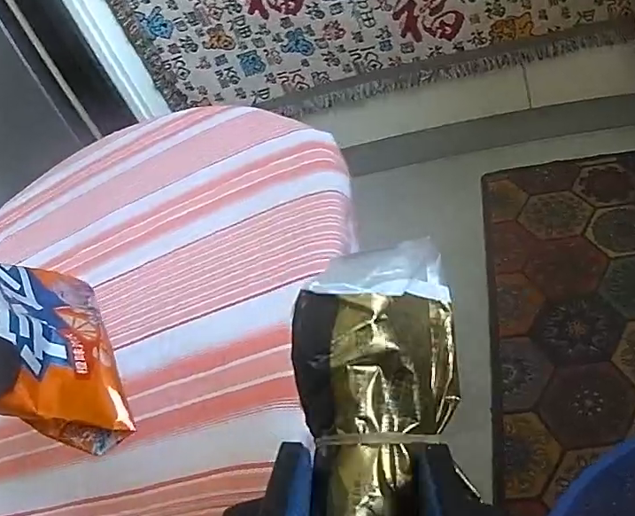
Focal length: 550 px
**What's the length of the vector from the spot at column 318, row 348 to the spot at column 521, row 105? Report lengths in centimeters. Return JSON.**
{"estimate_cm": 94.4}

**Estimate the distance that separates the spot at column 42, row 371 and the spot at column 342, row 428. Report lengths in centimeters. Return JSON.**
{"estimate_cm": 10.3}

**distance the spot at column 417, row 213 and the spot at column 615, row 133
Report lengths in centimeters. Return JSON.**
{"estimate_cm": 42.2}

**what is distance of the spot at column 42, row 371 to the camera
Report lengths in centimeters. Return JSON.**
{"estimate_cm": 15.1}

**Depth comparison between the spot at column 342, row 428 and the spot at column 521, row 105: which is farther? Return JSON.**
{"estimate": "spot at column 521, row 105"}

